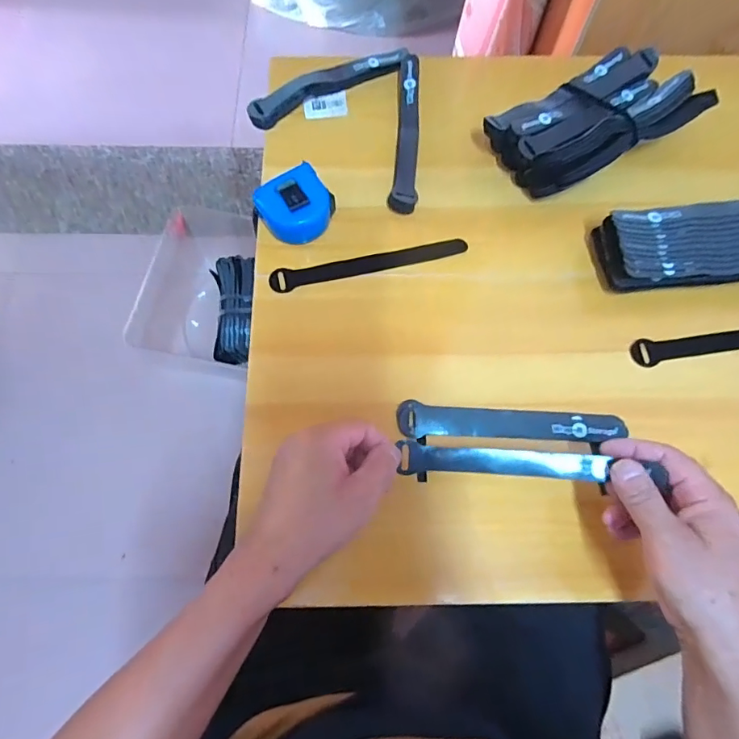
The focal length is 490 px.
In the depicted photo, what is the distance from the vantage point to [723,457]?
480 mm

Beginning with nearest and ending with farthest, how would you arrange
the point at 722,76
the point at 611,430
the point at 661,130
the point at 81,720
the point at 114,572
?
1. the point at 81,720
2. the point at 611,430
3. the point at 661,130
4. the point at 722,76
5. the point at 114,572

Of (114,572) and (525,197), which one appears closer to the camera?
(525,197)

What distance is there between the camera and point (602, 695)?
0.43m

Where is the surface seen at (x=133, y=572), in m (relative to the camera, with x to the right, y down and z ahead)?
(-0.503, 0.432, 1.036)

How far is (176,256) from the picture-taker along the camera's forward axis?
39.49 inches

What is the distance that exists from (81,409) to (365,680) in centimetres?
94.6

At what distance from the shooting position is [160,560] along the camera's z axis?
1.06 m

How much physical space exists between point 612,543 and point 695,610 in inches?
3.99

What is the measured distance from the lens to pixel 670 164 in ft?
1.74

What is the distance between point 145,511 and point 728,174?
3.844 ft

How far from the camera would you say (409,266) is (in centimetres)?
49.4

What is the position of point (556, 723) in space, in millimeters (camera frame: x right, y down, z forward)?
(151, 287, 394)

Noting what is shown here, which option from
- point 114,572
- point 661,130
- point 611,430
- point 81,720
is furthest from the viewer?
point 114,572

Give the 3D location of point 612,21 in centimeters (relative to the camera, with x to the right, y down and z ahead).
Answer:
(30.3, -43.4, 60.6)

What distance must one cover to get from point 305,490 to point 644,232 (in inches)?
15.26

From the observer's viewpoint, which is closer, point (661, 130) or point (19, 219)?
point (661, 130)

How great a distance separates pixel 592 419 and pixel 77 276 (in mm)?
1100

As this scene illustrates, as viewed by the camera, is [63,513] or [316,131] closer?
[316,131]

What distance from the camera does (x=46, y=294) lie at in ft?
3.53

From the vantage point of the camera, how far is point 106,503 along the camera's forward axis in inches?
41.86

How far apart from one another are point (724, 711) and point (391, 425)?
0.931ft

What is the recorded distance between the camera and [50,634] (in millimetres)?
956
